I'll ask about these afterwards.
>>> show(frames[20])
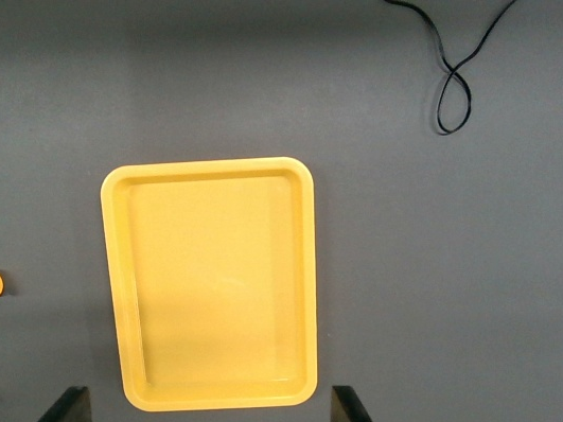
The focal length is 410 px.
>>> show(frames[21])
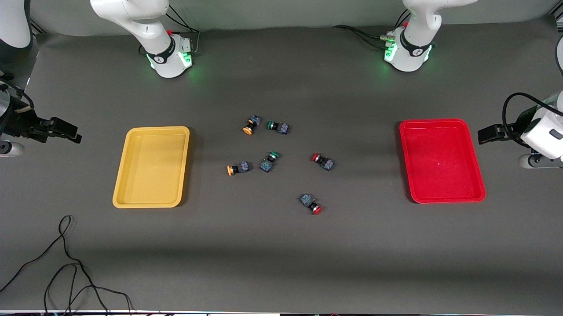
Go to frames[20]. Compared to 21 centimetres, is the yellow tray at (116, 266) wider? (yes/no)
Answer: yes
